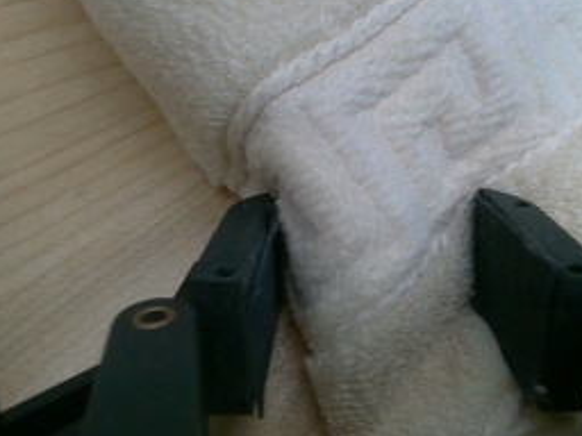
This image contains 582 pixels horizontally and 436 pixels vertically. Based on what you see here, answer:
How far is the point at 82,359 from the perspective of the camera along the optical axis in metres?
0.100

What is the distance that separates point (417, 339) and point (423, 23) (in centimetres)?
6.7

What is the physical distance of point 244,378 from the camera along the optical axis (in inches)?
2.86

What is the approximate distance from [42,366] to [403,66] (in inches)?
3.65

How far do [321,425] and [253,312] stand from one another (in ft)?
0.092

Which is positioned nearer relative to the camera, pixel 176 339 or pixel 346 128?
pixel 176 339

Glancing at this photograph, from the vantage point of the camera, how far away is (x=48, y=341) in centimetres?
10.0

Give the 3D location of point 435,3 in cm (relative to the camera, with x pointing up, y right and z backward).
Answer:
(4.8, 3.3, -10.7)

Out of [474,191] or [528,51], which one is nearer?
[474,191]

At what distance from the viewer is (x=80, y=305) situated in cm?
10.4

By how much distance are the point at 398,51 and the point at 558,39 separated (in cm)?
6.3

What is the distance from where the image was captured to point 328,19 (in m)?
0.098

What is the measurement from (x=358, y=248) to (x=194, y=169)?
0.049 m

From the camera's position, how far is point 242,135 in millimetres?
93

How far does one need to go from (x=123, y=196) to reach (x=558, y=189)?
9.8cm

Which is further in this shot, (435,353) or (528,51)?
(528,51)

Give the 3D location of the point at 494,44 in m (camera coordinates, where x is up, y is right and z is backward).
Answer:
(0.042, 0.049, -0.115)

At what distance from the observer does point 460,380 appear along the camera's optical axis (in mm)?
85

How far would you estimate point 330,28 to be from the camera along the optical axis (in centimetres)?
9.7

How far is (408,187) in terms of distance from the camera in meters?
0.094

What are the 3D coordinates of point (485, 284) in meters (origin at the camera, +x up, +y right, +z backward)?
(-0.013, 0.036, -0.090)

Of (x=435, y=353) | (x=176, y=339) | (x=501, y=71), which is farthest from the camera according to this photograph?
(x=501, y=71)

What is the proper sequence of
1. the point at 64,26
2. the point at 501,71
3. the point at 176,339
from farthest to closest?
the point at 64,26
the point at 501,71
the point at 176,339
